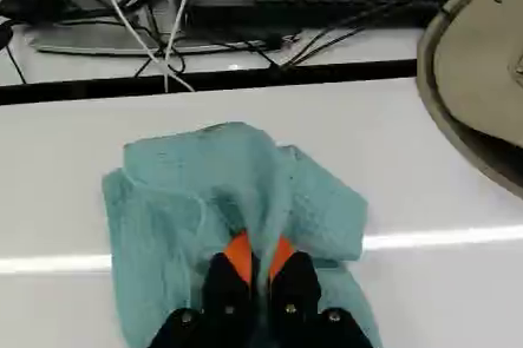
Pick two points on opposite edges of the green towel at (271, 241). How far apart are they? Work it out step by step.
Physical size: about 17.6 cm
Opposite edges: (112, 259), (363, 232)
Size in pixels = sqrt((363 - 112)^2 + (259 - 232)^2) = 252 px
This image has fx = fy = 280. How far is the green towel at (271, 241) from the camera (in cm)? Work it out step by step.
Depth = focal length * physical size / size in pixels = 280 * 17.6 / 252 = 19.6 cm
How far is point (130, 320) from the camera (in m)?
0.181
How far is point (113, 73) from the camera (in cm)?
32.5
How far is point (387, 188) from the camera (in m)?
0.251
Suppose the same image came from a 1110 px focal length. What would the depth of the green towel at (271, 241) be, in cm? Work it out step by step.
Depth = focal length * physical size / size in pixels = 1110 * 17.6 / 252 = 77.5 cm
